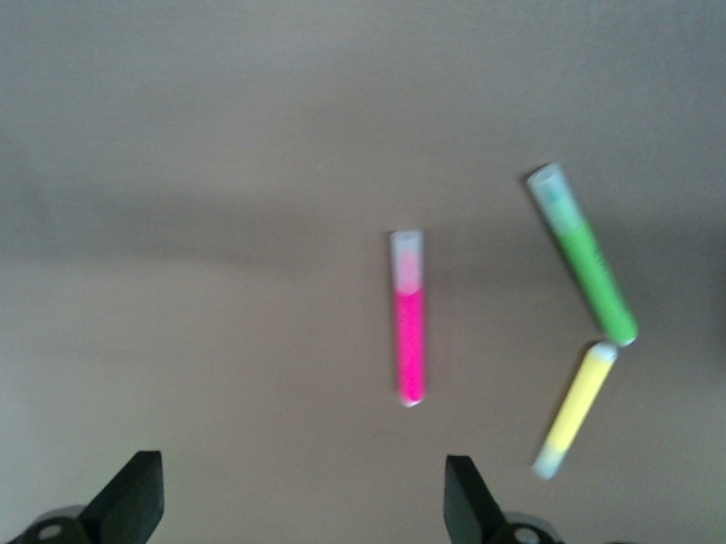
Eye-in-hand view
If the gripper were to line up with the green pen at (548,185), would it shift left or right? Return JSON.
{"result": "right"}
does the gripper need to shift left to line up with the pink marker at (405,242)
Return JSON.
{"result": false}
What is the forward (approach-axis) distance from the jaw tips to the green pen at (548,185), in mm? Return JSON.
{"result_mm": 92}
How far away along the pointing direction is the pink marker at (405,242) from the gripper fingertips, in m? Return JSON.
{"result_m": 0.114}
